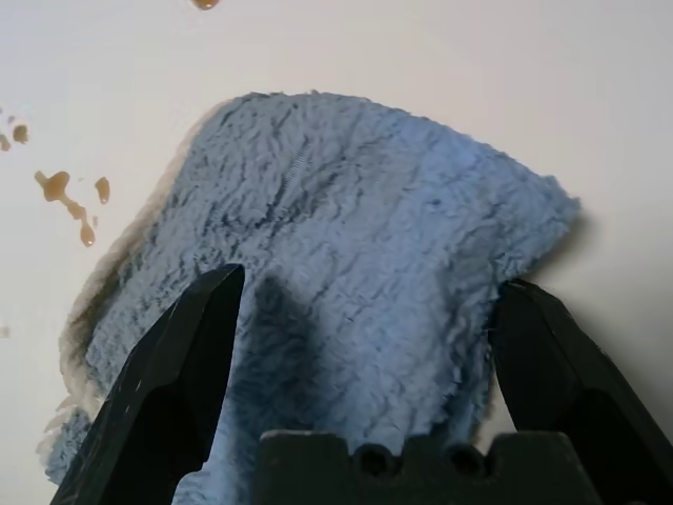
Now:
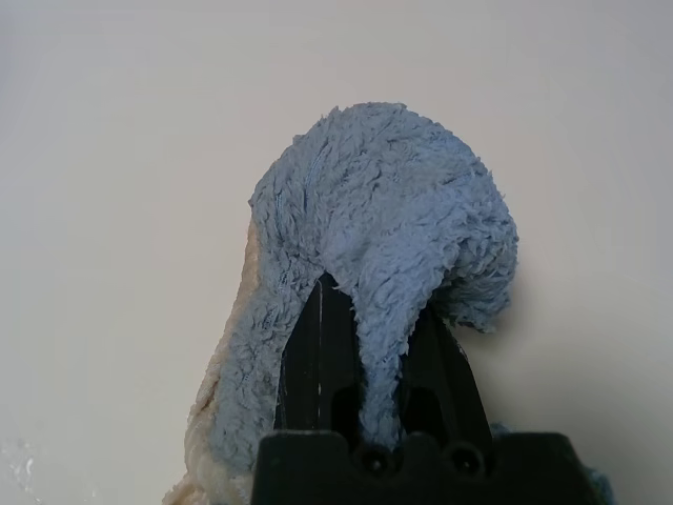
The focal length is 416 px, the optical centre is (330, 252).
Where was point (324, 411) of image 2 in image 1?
on the gripper
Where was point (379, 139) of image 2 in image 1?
moved
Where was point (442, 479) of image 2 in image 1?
on the gripper
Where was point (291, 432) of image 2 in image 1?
on the gripper
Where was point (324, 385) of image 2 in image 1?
on the gripper
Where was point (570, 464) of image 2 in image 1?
on the gripper
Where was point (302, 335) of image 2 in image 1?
on the gripper
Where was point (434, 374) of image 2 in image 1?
on the gripper
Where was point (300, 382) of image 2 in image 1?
on the gripper
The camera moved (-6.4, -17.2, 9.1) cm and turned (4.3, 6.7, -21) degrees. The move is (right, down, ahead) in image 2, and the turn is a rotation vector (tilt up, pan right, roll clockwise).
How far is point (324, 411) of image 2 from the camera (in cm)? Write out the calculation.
Same point in image 1: it moves with the camera, so can't triangulate
Estimated depth ≈ 7.4 cm
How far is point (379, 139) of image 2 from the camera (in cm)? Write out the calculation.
Same point in image 1: it moved, so can't triangulate
Estimated depth ≈ 11.2 cm
